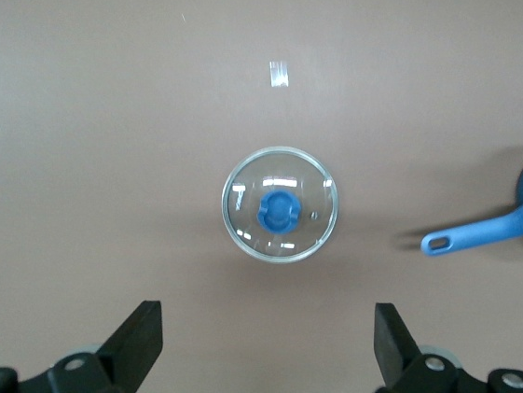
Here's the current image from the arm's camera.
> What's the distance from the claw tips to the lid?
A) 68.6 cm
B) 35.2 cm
B
